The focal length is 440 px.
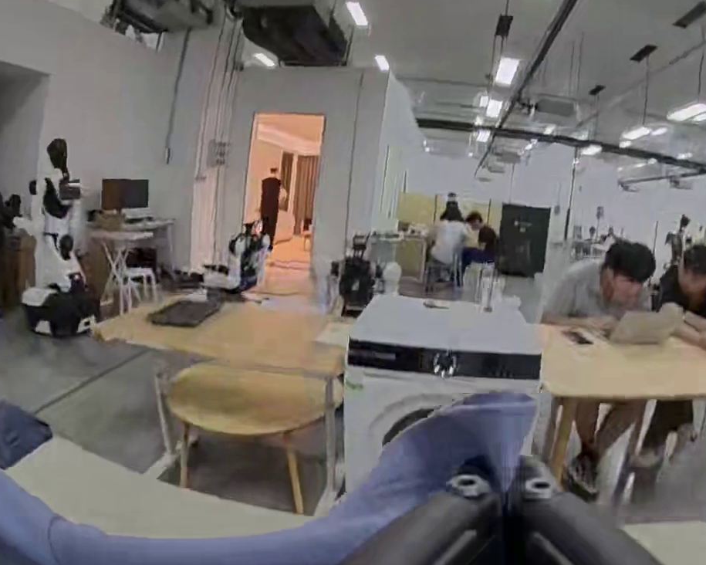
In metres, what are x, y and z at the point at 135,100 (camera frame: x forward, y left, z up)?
(5.228, 3.046, 2.264)

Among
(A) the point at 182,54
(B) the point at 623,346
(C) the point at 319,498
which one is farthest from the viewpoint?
(A) the point at 182,54

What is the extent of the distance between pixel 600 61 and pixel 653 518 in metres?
8.427

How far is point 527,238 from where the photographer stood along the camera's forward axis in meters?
7.101

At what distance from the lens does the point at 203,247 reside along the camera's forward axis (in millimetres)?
6211

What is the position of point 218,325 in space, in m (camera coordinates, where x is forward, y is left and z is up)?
(1.683, 0.526, -0.162)

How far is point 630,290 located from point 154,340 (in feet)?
6.347

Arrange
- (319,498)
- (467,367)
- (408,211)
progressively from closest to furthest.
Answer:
(467,367) < (319,498) < (408,211)

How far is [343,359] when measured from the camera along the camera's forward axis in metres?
1.398

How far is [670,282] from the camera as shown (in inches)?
69.79

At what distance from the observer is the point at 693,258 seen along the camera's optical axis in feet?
5.270

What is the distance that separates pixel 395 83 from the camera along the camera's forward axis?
6190 millimetres

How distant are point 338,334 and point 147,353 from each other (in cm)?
225.3

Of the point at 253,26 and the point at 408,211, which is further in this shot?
the point at 408,211

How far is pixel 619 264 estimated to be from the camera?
1665 mm

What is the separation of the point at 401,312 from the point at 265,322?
1.834ft

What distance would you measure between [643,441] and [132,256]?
4934mm

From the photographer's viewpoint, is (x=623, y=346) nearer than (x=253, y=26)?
Yes

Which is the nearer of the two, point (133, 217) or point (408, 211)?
point (133, 217)

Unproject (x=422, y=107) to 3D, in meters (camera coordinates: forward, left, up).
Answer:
(8.042, -1.205, 3.387)

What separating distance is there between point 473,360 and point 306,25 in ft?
16.093

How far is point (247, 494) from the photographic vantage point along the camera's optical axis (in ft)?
5.686

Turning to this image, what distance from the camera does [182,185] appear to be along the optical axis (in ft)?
19.092
